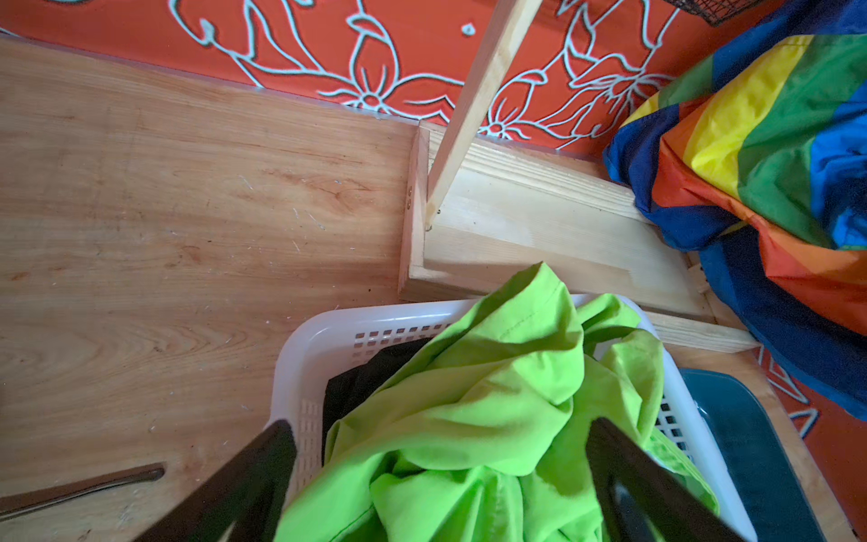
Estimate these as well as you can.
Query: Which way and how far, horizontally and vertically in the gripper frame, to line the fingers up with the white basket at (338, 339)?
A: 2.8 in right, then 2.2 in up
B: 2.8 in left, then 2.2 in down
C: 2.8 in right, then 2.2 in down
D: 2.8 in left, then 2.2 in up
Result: B: 2.8 in left, then 2.2 in down
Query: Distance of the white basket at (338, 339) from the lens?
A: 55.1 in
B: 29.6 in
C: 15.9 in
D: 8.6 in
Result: D: 8.6 in
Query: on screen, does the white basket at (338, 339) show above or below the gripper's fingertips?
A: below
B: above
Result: B: above
